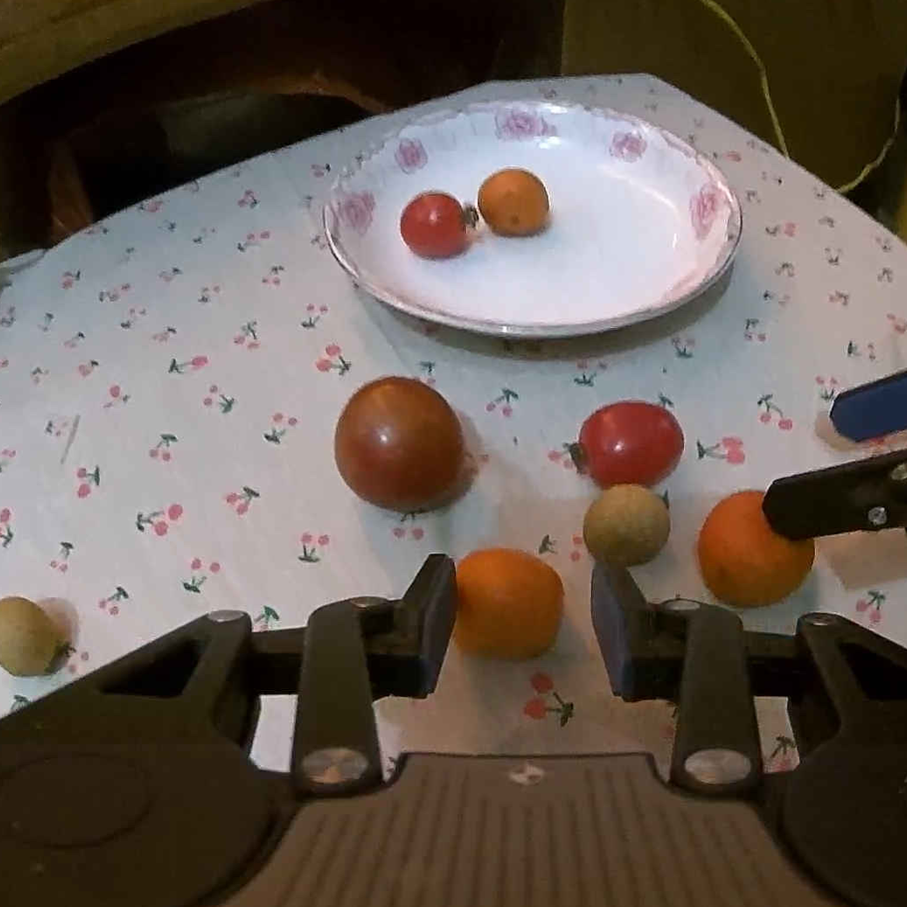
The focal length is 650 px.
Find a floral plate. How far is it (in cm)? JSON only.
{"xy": [695, 269], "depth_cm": 25.6}
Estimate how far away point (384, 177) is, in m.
0.30
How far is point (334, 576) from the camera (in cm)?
19.3
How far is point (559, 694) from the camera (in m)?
0.17
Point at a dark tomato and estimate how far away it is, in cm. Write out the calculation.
Position in the image: (398, 442)
Opposite edges: (377, 378), (420, 511)
Size in the image = sqrt((420 - 377)^2 + (511 - 378)^2) = 140 px
Actual size ≈ 4.2 cm
Distance from the camera = focal length * actual size / size in the image = 650 * 4.2 / 140 = 19.5 cm
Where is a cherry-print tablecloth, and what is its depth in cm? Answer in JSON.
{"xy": [109, 374], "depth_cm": 24.4}
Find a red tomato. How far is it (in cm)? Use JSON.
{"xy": [631, 442], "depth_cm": 20.0}
